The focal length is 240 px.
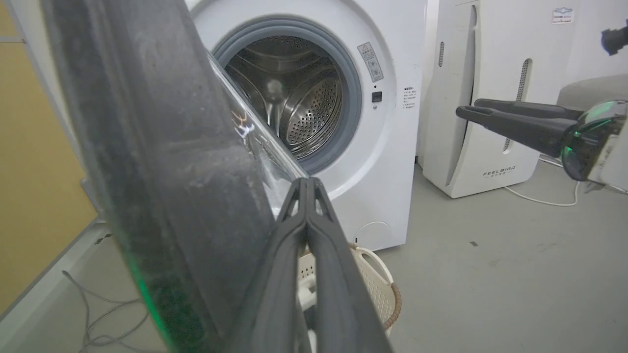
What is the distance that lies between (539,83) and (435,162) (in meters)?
0.41

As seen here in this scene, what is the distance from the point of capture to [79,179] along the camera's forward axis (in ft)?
2.95

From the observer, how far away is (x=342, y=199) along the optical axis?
601mm

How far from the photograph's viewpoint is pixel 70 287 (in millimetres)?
748

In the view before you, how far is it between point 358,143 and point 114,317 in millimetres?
817

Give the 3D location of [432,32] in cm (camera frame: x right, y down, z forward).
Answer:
(46.6, -53.4, 88.8)

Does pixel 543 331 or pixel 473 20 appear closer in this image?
pixel 543 331

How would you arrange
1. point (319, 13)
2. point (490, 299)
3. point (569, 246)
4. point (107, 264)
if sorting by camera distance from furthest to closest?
1. point (107, 264)
2. point (569, 246)
3. point (490, 299)
4. point (319, 13)

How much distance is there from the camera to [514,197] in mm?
880

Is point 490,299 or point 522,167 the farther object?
point 522,167

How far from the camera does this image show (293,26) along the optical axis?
1.424 feet

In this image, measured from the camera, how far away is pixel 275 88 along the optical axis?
0.82 meters

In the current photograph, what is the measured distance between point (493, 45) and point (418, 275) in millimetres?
684

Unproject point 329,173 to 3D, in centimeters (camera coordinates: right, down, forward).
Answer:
(4.5, 0.5, 58.2)

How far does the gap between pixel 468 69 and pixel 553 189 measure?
629 millimetres

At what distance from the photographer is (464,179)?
869mm

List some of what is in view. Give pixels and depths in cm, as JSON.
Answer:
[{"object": "white FEELBIRD appliance", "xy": [495, 72], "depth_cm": 68.1}]

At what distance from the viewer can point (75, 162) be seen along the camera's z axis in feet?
2.91
